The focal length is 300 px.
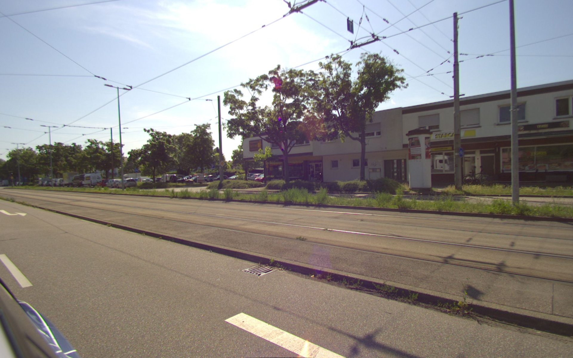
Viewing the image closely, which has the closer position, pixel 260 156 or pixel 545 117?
pixel 545 117

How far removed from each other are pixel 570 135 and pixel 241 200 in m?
24.0

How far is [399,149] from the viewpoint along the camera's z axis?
27480 mm

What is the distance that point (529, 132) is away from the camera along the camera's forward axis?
2141 centimetres

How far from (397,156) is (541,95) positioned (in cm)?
1158

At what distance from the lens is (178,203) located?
17.4 metres

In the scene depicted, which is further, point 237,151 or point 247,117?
point 237,151

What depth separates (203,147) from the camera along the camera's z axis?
49.0 m

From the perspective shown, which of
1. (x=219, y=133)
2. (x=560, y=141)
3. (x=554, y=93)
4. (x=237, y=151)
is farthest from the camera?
(x=237, y=151)

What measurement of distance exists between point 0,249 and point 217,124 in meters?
28.6

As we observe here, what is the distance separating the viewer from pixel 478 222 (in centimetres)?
803

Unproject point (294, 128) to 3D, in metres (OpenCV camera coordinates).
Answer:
(1.00, -4.06, 24.90)

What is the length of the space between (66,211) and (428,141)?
21406 mm

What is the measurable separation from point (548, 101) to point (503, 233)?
811 inches

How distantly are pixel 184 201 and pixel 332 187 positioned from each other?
444 inches

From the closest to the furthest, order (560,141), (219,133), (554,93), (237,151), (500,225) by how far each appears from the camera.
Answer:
(500,225) < (554,93) < (560,141) < (219,133) < (237,151)

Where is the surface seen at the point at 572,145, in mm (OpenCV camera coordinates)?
(24257, -2648, 24894)

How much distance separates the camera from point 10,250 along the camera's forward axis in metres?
6.64

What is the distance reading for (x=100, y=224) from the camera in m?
10.6

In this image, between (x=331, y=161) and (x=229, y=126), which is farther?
(x=331, y=161)

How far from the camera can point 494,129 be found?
74.9 feet

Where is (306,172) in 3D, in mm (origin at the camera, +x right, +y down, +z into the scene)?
(3052, -673, 37269)

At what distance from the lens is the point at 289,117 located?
28.6 m
